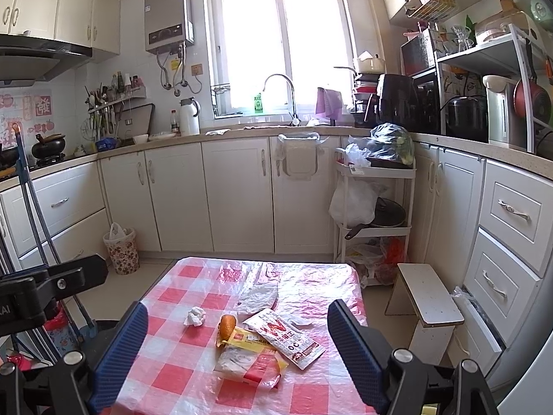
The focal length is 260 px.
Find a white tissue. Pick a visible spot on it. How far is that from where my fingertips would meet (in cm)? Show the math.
Where the fingertips would meet: pixel (240, 307), depth ≈ 12.9 cm
White tissue: pixel (259, 297), depth ≈ 54.2 cm
Ahead = object depth − fingertip depth = 54.2 − 12.9 = 41.3 cm
Right of the fingertips ≈ 4.6 cm
Down from the fingertips ≈ 9.4 cm
Total distance = √(ahead² + right² + down²) = √(41.3² + 4.6² + 9.4²) = 42.6 cm
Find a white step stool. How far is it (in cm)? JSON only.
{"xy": [418, 292], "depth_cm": 72.0}
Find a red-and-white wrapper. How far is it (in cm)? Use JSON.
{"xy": [297, 347], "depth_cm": 40.3}
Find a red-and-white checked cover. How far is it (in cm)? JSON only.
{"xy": [173, 407], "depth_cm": 30.9}
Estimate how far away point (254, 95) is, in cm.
167.4
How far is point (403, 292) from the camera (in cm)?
89.6
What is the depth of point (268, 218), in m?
1.41
